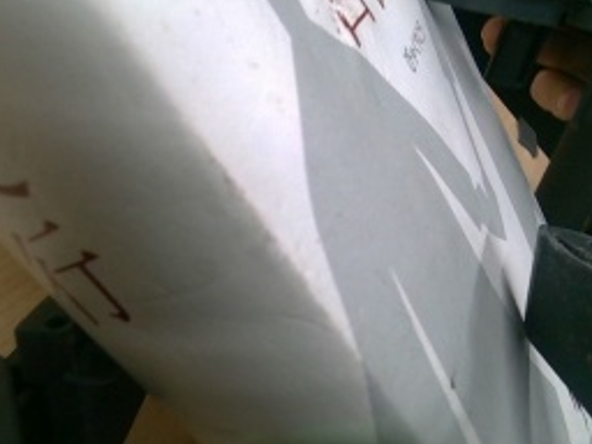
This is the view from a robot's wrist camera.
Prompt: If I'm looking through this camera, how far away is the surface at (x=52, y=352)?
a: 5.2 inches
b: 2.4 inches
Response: b

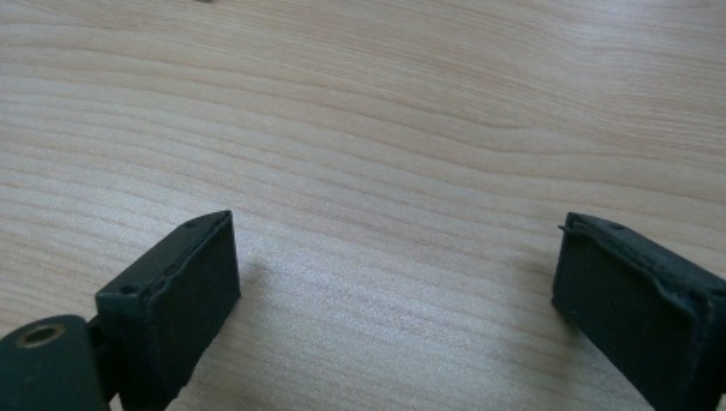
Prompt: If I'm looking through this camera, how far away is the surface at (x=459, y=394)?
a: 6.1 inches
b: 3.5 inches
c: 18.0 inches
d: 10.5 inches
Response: b

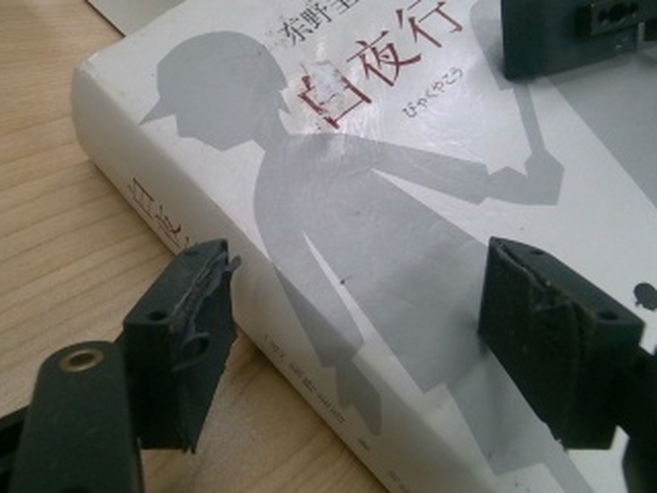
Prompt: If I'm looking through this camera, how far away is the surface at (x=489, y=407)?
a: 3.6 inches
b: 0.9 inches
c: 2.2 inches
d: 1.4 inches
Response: a

